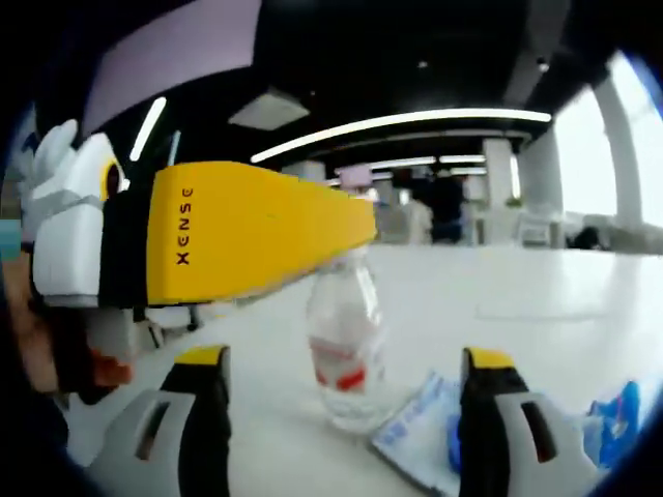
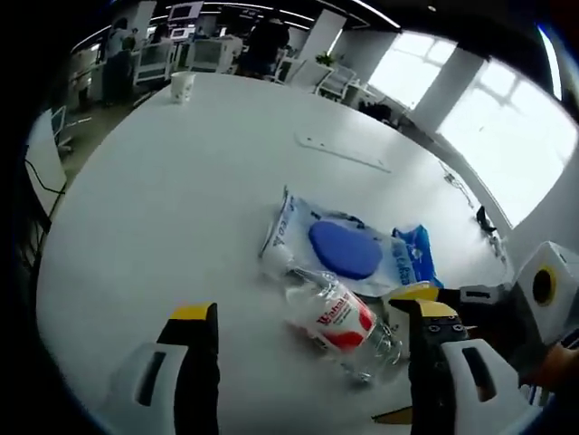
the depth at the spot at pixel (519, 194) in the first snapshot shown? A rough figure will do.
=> 3.87 metres
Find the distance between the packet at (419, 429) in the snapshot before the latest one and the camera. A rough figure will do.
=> 0.13 metres
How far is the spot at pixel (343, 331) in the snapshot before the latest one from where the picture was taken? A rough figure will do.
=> 0.13 metres
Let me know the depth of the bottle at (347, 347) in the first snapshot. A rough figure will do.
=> 0.12 metres
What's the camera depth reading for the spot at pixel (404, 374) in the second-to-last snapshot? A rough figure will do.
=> 0.22 metres
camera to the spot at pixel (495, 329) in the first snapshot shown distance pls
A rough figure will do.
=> 0.26 metres
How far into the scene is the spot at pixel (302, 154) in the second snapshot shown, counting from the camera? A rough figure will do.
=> 0.37 metres
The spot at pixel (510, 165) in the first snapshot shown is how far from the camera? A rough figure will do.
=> 3.72 metres
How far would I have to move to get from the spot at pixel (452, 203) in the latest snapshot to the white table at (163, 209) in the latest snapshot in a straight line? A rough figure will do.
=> 0.95 metres
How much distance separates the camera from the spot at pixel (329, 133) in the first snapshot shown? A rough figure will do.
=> 3.91 metres
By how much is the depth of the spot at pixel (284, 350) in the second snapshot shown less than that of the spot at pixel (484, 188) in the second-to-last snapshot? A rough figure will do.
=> 4.21 metres
